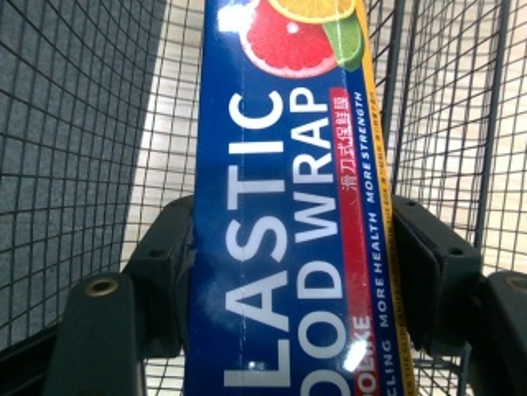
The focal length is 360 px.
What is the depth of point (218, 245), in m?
0.086
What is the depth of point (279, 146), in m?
0.091
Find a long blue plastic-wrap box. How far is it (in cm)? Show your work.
Pixel: (289, 205)
Opposite edges: (195, 198), (391, 198)
Apparent size = 391 − 195 = 196 px
Actual size ≈ 4.8 cm
Distance from the camera = focal length × actual size / apparent size = 360 × 4.8 / 196 = 8.8 cm
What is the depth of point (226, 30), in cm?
10.1
